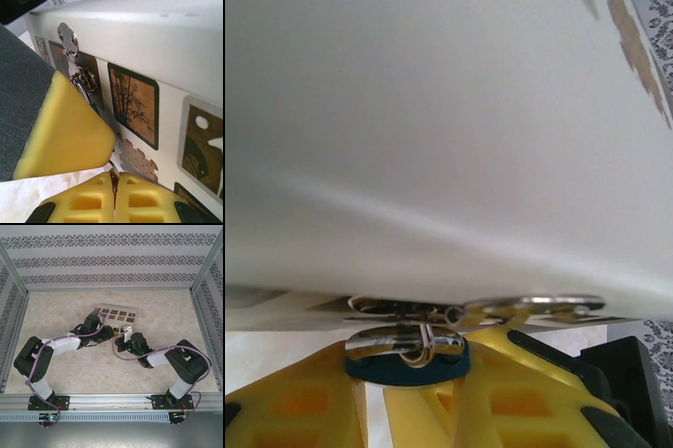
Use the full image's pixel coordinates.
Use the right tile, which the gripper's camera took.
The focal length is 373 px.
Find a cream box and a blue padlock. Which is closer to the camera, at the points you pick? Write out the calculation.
Cream box: pixel (393, 140), depth: about 4.2 cm
Blue padlock: pixel (393, 369), depth: about 7.4 cm
Comparison: 4.2 < 7.4
Answer: cream box
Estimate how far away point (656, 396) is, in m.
0.129
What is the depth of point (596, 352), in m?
0.148
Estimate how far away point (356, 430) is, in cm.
6.0
